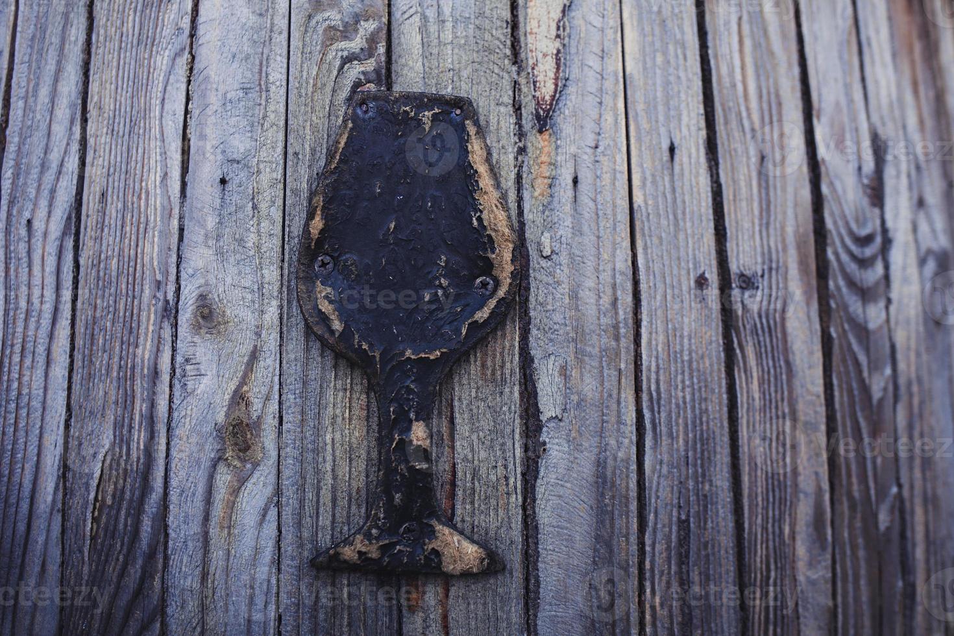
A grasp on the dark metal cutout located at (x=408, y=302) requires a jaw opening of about four inches.
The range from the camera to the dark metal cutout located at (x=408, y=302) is fourteen inches.
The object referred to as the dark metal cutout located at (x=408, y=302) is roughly nine inches long.
